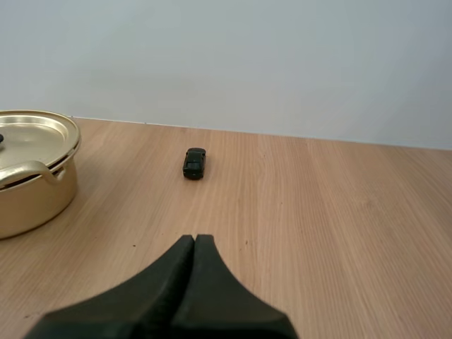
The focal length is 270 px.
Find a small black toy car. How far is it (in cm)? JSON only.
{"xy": [195, 155], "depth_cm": 37.9}
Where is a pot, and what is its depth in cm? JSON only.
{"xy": [39, 145], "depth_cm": 28.3}
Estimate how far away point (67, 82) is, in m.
0.462
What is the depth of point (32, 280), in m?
0.235
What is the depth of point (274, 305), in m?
0.229
